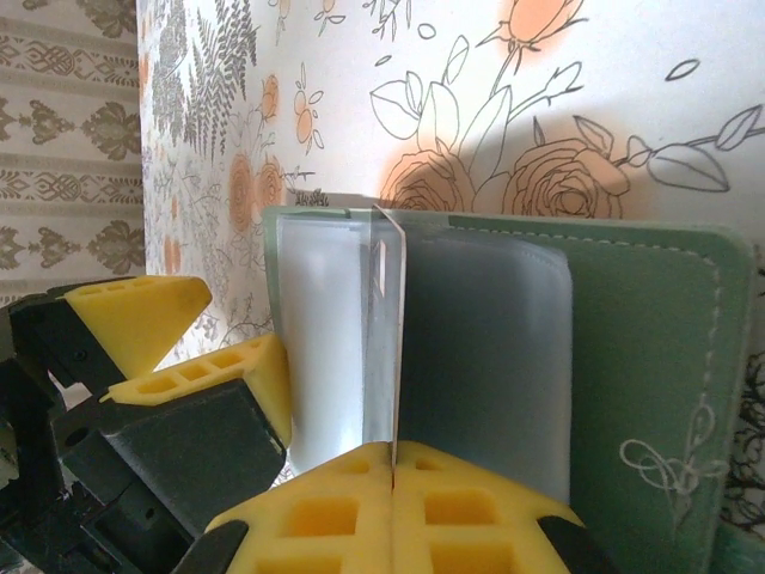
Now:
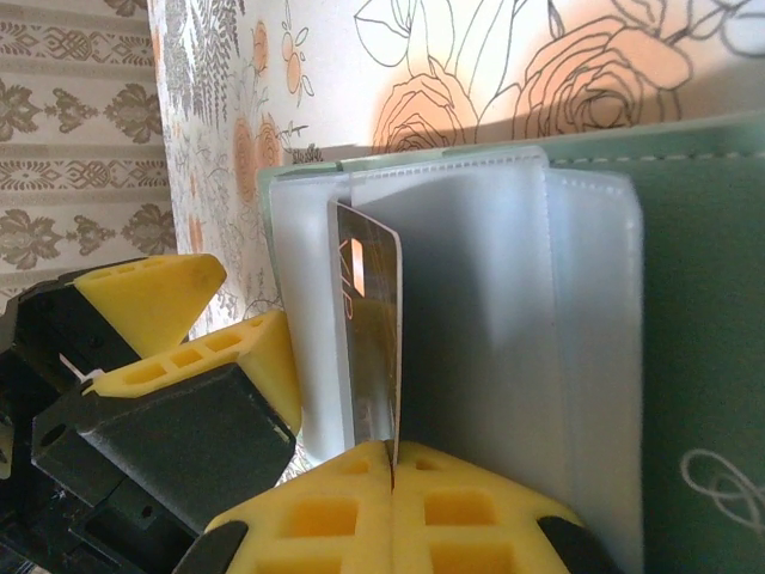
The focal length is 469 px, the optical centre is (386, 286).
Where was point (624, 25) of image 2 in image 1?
[586, 147]
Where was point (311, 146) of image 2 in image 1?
[317, 190]
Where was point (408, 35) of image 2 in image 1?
[419, 118]
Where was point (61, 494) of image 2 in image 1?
[65, 496]
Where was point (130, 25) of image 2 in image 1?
[116, 46]
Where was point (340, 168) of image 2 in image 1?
[348, 215]
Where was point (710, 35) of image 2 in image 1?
[641, 165]
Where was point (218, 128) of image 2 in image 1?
[212, 159]
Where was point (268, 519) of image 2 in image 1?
on the gripper
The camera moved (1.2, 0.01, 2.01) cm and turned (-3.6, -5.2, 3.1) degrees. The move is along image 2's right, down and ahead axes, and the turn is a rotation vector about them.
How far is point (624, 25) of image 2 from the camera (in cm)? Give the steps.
In image 1: (586, 147)
Lens distortion: small
Without the rotation = (586, 147) rotated by (3.6, 5.2, -3.1) degrees = (634, 95)
Parallax in y = 95 - 25 = 70 px
Pixels from centre = 95 - 286 = -191 px
Depth = (focal length × move down - pixels from centre × move ahead) / parallax = (469 × 0.01 - (-191) × 2.01) / 70 = (4.69 - (-383.91)) / 70 = 388.6 / 70 = 5.6 cm
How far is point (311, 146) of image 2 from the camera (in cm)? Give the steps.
In image 1: (317, 190)
Lens distortion: small
Without the rotation = (317, 190) rotated by (3.6, 5.2, -3.1) degrees = (353, 163)
Parallax in x = 353 - 311 = 42 px
Pixels from centre = 353 - 386 = -33 px
Depth = (focal length × move right - pixels from centre × move ahead) / parallax = (469 × 1.2 - (-33) × 2.01) / 42 = (562.8 - (-66.33)) / 42 = 629.13 / 42 = 15.0 cm
